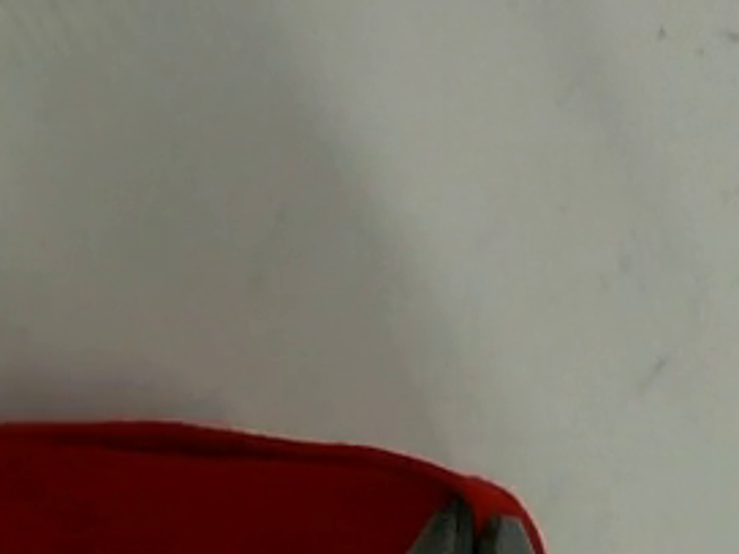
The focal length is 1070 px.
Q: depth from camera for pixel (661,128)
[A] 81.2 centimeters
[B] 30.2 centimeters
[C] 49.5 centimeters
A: [B] 30.2 centimeters
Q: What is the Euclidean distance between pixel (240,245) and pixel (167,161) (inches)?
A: 0.9 inches
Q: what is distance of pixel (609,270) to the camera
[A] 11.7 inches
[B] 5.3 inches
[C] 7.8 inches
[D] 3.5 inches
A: [A] 11.7 inches
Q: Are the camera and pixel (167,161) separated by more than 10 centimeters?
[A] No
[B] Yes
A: [B] Yes
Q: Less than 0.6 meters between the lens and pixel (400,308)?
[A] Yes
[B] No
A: [A] Yes
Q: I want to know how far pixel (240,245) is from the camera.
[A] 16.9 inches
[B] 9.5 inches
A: [B] 9.5 inches
